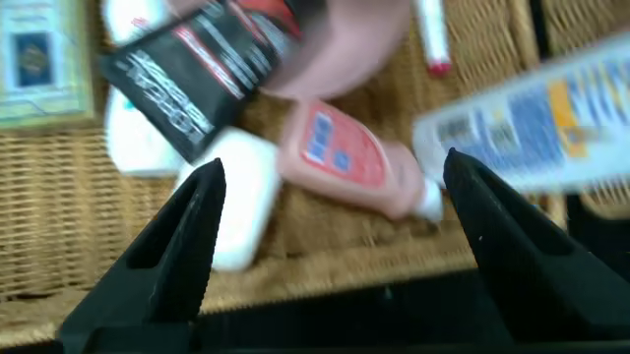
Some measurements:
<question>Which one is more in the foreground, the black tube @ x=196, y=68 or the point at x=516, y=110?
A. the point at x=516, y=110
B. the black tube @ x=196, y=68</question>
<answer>A</answer>
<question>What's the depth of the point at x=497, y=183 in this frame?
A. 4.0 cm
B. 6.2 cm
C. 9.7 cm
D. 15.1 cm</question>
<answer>C</answer>
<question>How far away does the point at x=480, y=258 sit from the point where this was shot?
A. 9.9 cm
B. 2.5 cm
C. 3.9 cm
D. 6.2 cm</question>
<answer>A</answer>
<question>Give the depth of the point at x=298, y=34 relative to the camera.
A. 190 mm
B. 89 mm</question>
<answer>A</answer>
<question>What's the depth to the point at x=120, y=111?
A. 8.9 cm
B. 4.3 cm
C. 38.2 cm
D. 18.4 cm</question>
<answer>D</answer>
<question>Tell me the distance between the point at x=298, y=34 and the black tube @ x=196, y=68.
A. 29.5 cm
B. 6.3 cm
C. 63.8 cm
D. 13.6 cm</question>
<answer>B</answer>
